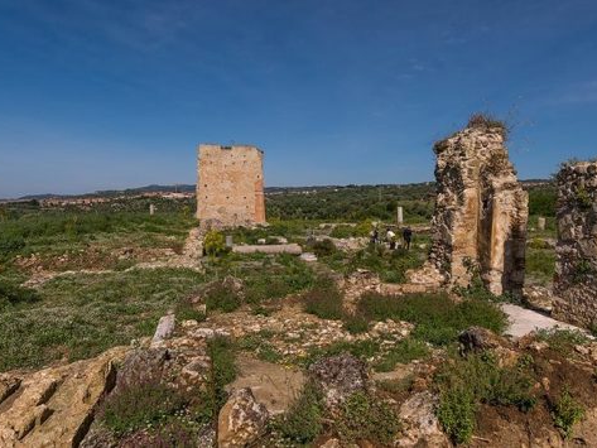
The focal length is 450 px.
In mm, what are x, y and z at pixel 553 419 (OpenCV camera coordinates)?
(3073, 2357, 5295)

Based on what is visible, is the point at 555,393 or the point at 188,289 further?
the point at 188,289

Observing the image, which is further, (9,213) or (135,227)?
(9,213)

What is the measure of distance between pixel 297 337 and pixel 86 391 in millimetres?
3674

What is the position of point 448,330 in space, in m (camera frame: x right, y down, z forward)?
(2.81, 1.98, 8.28)

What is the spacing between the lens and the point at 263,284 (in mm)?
12736

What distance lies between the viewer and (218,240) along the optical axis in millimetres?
21547

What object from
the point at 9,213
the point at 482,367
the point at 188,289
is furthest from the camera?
the point at 9,213

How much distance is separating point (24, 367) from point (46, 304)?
198 inches

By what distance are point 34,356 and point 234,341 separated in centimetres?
435

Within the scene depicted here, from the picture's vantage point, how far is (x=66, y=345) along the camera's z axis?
395 inches

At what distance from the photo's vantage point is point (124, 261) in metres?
20.2

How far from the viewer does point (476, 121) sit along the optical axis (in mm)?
11479

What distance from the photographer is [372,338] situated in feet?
27.2

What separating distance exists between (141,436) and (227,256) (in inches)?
634

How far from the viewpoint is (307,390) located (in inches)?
228

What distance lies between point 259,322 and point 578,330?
6.14m

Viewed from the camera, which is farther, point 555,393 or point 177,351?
point 177,351

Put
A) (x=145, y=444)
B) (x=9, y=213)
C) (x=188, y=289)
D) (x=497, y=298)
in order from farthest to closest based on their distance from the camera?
1. (x=9, y=213)
2. (x=188, y=289)
3. (x=497, y=298)
4. (x=145, y=444)

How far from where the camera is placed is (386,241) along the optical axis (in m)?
23.6

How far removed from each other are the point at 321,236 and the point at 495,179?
718 inches

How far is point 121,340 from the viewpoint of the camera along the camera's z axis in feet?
32.7

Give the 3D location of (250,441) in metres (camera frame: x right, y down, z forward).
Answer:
(-0.53, 2.42, 5.05)
